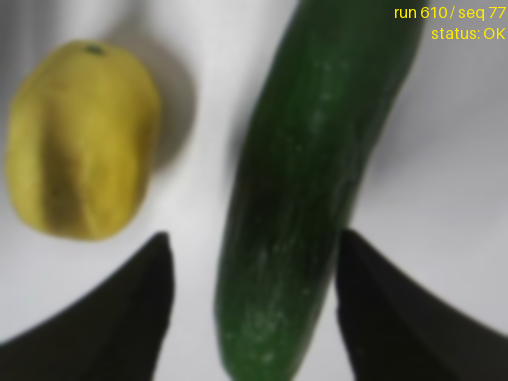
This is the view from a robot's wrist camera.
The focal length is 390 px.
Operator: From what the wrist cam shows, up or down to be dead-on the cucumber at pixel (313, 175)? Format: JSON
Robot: {"result": "up"}
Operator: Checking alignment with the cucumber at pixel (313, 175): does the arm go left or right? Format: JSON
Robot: {"result": "right"}
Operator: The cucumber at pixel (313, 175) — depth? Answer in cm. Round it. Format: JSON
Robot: {"result_cm": 10}
